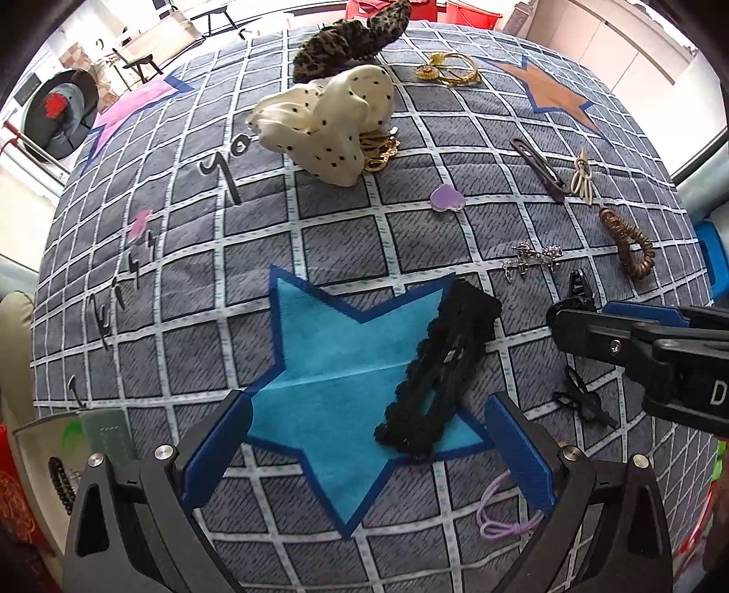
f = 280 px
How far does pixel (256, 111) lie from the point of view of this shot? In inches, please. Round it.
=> About 4in.
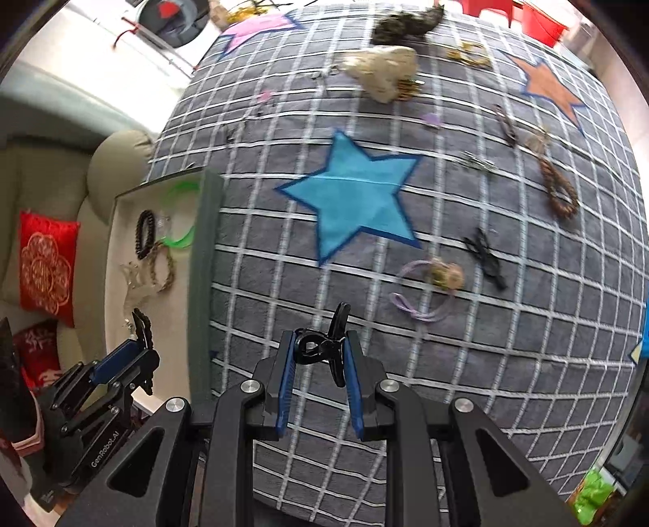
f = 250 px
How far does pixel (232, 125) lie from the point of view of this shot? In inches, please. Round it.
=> About 10in.
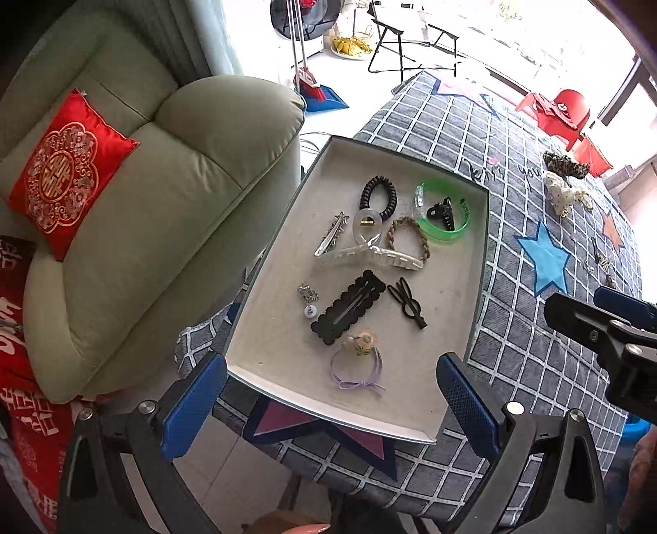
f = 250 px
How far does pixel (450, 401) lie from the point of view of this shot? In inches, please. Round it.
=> About 4in.
